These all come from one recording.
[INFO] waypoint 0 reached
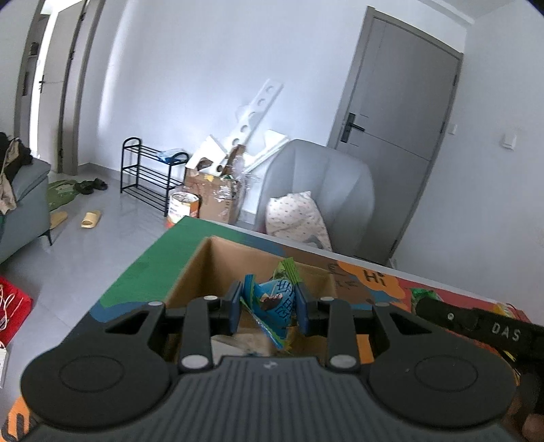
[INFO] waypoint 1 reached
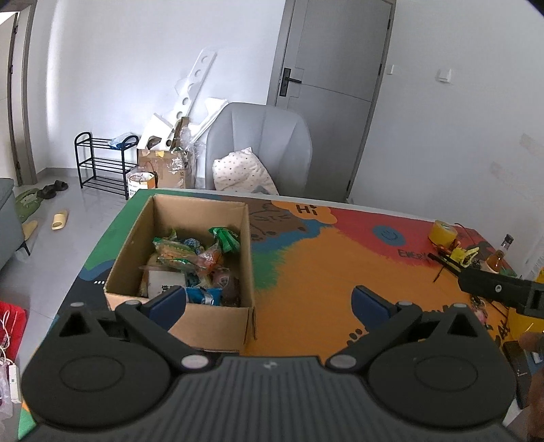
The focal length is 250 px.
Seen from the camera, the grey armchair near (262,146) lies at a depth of 1152 millimeters.
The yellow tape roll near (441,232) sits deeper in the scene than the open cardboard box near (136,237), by 279 millimeters.
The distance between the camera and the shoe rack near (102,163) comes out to 1970 millimeters.
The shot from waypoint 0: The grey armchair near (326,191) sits 1077 millimeters from the camera.
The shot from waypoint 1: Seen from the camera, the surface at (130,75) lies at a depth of 1585 millimeters.
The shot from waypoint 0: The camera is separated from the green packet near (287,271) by 149 millimeters.
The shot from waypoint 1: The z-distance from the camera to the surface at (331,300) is 393 millimeters.
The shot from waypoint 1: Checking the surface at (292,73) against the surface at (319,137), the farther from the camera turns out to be the surface at (319,137).
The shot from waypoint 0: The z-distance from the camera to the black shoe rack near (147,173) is 2137 millimeters.
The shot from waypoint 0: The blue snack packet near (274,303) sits 132 millimeters from the camera.
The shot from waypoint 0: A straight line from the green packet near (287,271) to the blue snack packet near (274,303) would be 24 millimeters long.
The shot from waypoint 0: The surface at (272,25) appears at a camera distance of 1497 millimeters.
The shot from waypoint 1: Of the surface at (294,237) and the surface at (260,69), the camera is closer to the surface at (294,237).
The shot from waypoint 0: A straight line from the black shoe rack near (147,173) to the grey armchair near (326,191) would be 1786 millimeters long.
